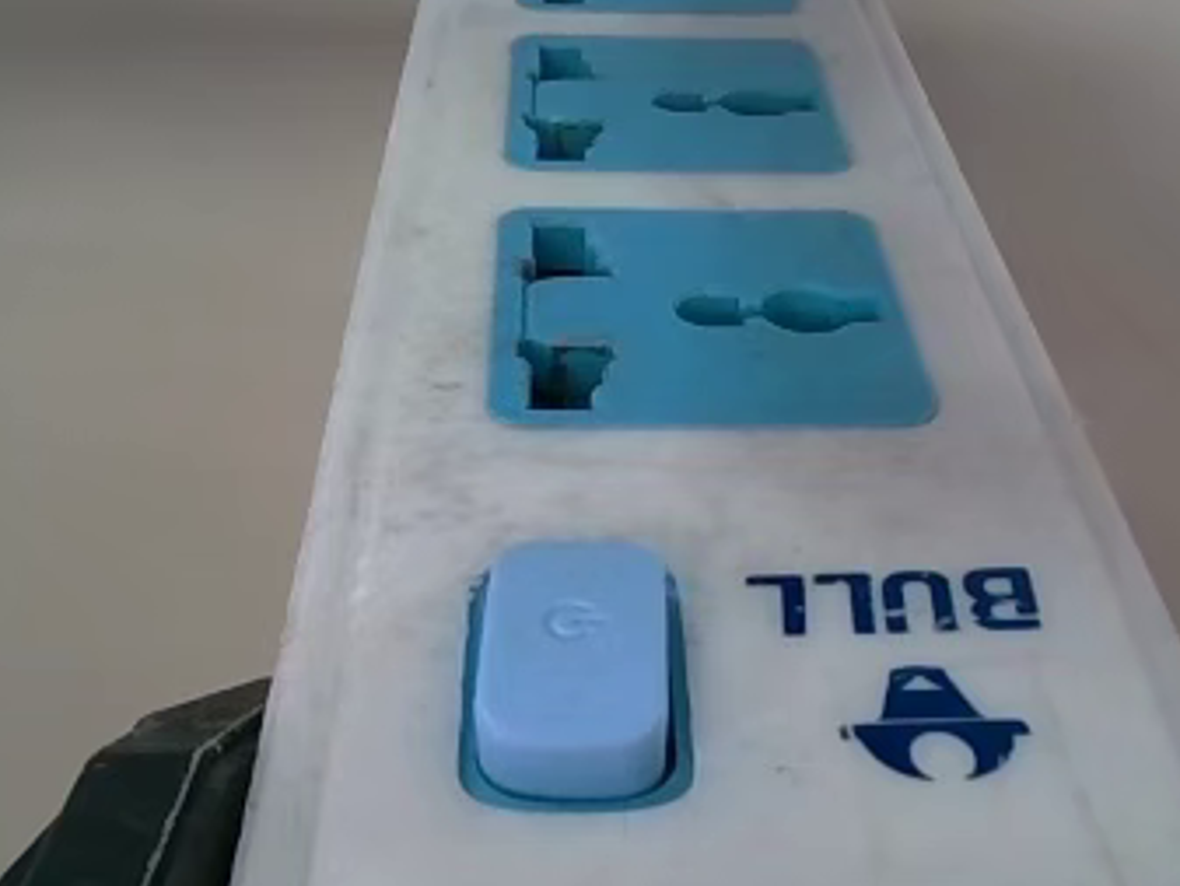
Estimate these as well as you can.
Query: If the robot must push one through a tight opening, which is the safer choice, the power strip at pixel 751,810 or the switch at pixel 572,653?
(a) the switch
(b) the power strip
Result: (a) the switch
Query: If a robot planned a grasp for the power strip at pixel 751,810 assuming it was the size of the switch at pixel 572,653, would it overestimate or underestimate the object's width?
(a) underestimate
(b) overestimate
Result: (a) underestimate
